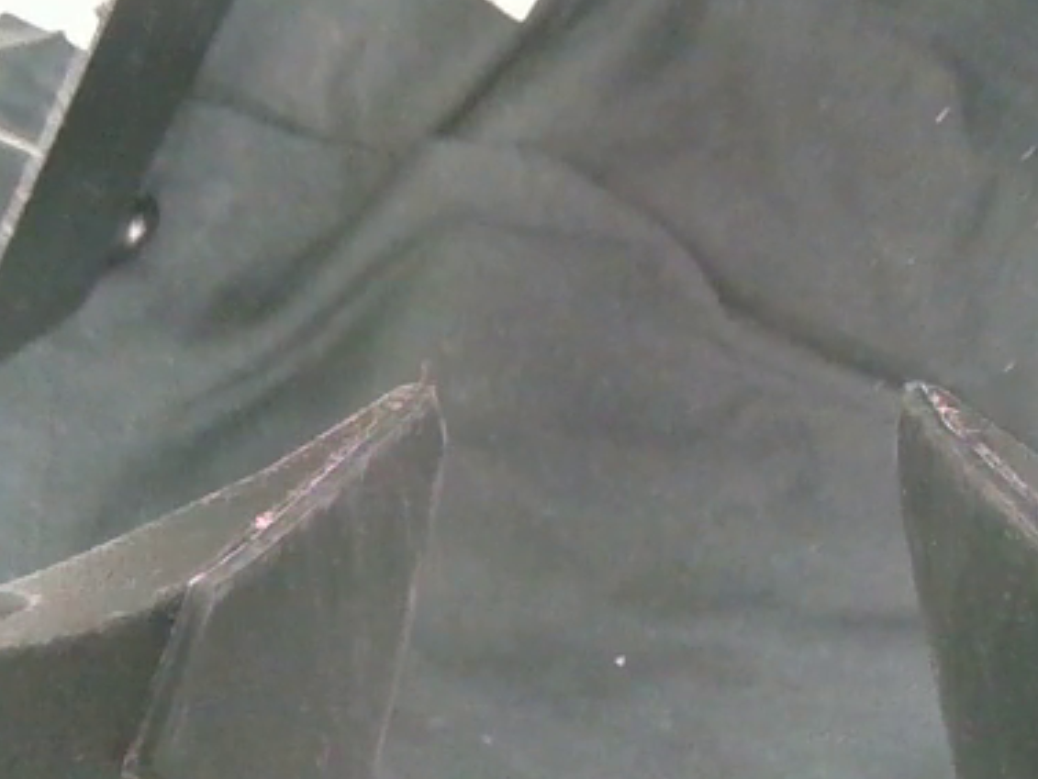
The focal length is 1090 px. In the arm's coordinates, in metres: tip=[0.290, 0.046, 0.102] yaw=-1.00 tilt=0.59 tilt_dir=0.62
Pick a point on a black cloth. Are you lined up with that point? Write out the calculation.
Black cloth: pixel (923, 114)
Going straight down, the gripper lands at: (682, 266)
Offset right in the image ≈ 0.047 m
Offset up in the image ≈ 0.031 m
Image right, in the arm's axes = (cos(yaw), sin(yaw)) = (cos(-1.00), sin(-1.00)) = (0.540, -0.841)
Image up, in the arm's axes = (-sin(yaw), cos(yaw)) = (0.841, 0.540)
Move = offset right × image right + offset up × image up = 0.047 × (0.540, -0.841) + 0.031 × (0.841, 0.540) = (0.051, -0.023) m
Goal = tip + move = (0.290, 0.046) + (0.051, -0.023) = (0.341, 0.023) m
Length of the move = √(0.051² + (-0.023)²) = 0.056 m
Lined up (within 0.02 m)? 0.056 ≥ 0.02, so no
